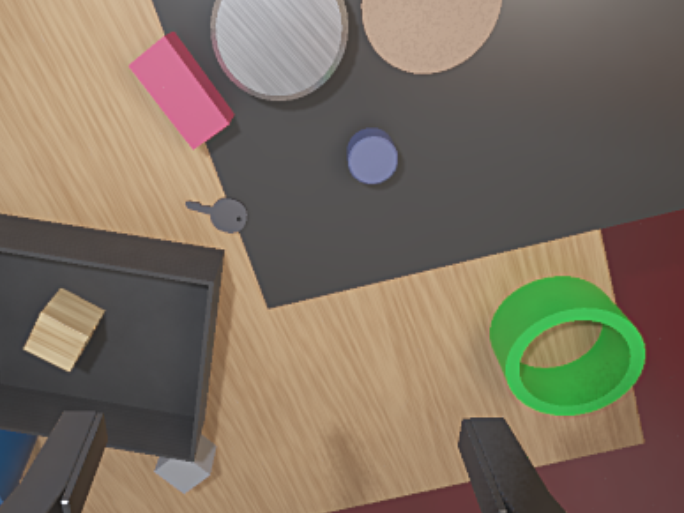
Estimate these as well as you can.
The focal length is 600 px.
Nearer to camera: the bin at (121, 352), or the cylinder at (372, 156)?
The nearer to the camera, of the bin at (121, 352) and the cylinder at (372, 156), is the cylinder.
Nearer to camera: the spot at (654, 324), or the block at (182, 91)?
The nearer to the camera, of the spot at (654, 324) and the block at (182, 91), is the block at (182, 91).
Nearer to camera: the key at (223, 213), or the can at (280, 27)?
The nearer to the camera, of the key at (223, 213) and the can at (280, 27), is the can.
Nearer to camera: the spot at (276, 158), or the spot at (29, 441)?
The nearer to the camera, of the spot at (276, 158) and the spot at (29, 441), is the spot at (276, 158).
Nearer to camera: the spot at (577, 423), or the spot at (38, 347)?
The nearer to the camera, of the spot at (577, 423) and the spot at (38, 347), is the spot at (38, 347).
